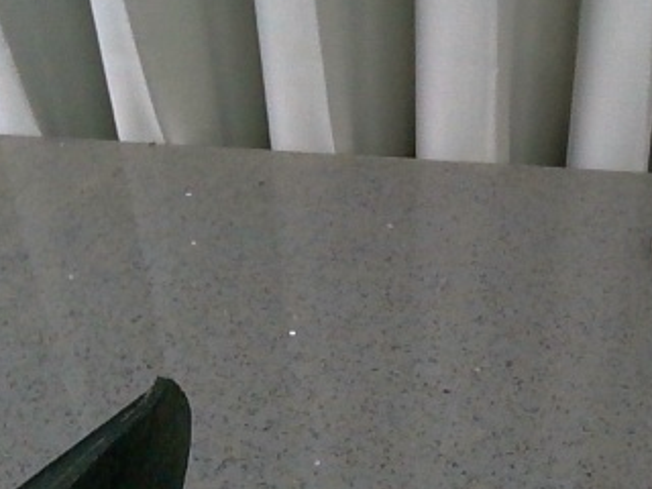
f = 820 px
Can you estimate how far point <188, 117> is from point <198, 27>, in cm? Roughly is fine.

8 cm

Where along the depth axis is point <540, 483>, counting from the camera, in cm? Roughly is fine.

39 cm

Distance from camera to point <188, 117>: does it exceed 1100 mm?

No

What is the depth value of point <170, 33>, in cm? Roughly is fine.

70 cm

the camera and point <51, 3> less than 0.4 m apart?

No

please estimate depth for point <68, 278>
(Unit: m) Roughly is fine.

0.58 m

